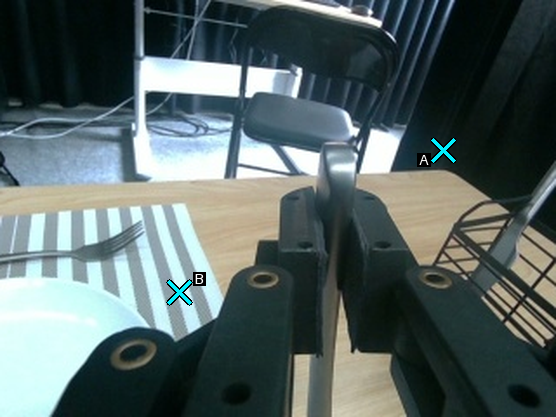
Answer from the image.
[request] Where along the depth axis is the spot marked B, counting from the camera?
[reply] approx. 33.2 centimetres
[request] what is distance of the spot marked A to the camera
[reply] approx. 144.6 centimetres
